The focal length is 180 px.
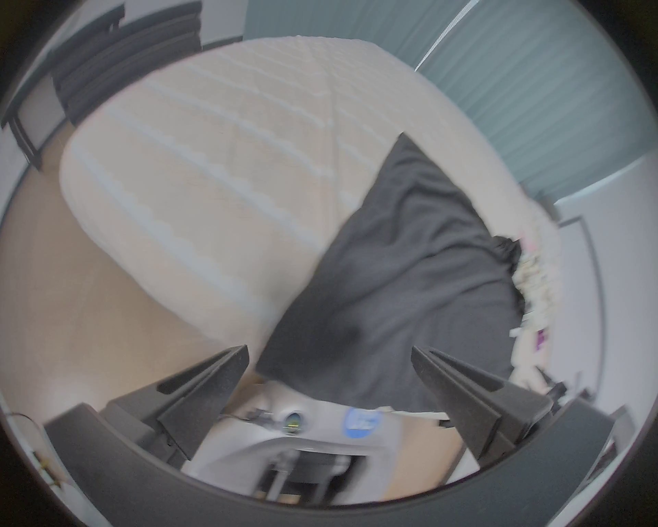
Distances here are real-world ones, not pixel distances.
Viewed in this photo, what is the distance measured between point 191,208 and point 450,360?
8.33 inches

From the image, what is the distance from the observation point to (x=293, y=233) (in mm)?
162

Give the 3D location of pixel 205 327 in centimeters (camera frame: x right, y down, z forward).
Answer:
(-10.8, 5.7, 13.3)

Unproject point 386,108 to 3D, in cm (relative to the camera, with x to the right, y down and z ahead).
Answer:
(12.4, -32.6, 29.1)

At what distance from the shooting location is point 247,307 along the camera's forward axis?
0.138m

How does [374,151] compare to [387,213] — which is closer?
[387,213]

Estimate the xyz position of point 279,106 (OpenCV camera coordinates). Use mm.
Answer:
(-67, -219, 194)

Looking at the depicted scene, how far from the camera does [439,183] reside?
0.868 ft

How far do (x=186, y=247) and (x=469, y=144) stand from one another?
2.786 ft

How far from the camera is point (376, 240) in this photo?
18.7cm

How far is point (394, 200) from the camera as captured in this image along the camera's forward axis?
0.210 meters

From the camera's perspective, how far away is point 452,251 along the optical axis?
9.50 inches

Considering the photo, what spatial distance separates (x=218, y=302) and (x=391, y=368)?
17.9 cm

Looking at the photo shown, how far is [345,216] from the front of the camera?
18.9 cm

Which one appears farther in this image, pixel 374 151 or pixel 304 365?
pixel 374 151

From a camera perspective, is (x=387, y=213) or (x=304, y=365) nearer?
(x=304, y=365)

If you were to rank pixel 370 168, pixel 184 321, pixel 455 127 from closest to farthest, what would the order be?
pixel 184 321, pixel 370 168, pixel 455 127

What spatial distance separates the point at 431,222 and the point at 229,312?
26.7 centimetres

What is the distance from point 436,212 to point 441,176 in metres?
0.102

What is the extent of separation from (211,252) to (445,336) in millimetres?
285

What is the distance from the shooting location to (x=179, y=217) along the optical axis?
0.415ft

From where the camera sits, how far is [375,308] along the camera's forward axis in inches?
6.64

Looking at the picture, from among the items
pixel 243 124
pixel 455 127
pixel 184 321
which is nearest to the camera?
pixel 184 321
